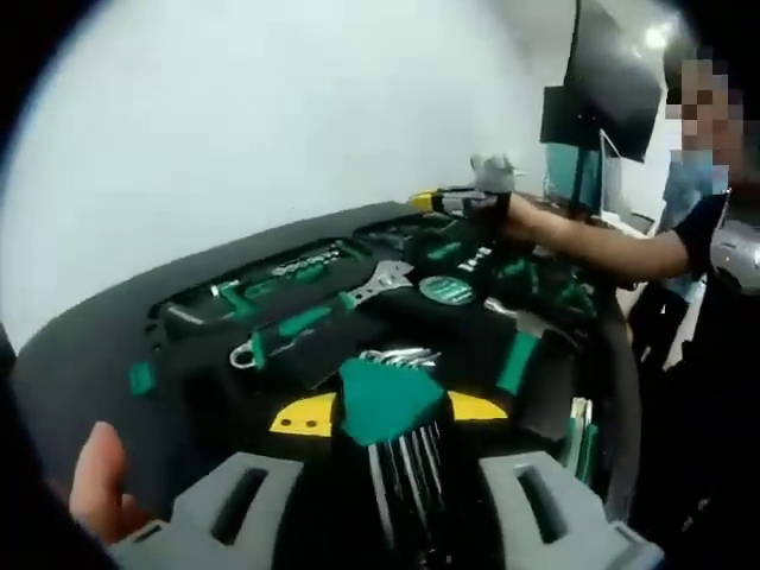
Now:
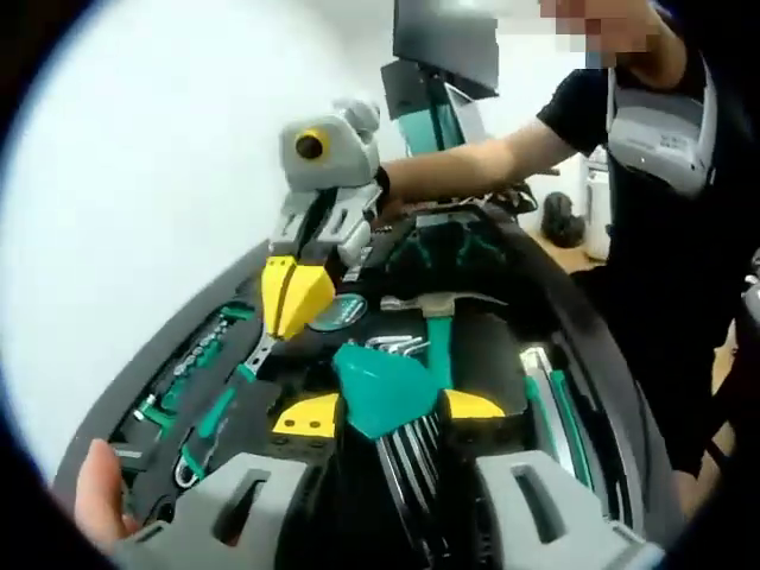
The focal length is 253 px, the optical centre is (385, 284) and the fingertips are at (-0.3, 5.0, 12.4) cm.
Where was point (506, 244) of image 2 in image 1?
[600, 304]
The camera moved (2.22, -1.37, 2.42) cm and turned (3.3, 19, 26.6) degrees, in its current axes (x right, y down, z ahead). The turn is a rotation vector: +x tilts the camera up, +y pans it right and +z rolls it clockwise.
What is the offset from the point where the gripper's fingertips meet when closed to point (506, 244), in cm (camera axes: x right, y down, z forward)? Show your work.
Same point in image 1: (600, 304)
Lens distortion: too large to triangulate
Depth ≈ 27.9 cm
Right of the camera ≈ 14.7 cm
Down from the camera ≈ -4.9 cm
From the fingertips = (right, down, depth) - fingertips = (14.7, -4.9, 27.9) - (-0.3, 5.0, 12.4) = (15.0, -9.9, 15.5) cm
Would the fingertips close on that exact spot? no
